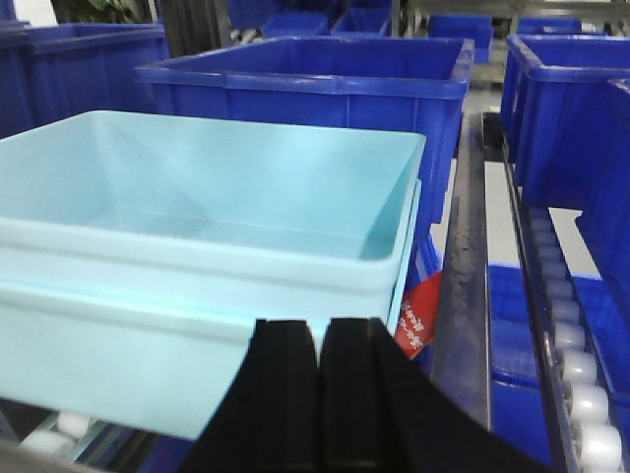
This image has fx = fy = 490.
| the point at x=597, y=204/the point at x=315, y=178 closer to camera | the point at x=315, y=178 |
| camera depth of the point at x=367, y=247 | 481 mm |
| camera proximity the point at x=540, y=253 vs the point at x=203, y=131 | the point at x=203, y=131 |
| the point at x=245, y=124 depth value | 432 mm |
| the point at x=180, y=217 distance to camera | 486 mm |
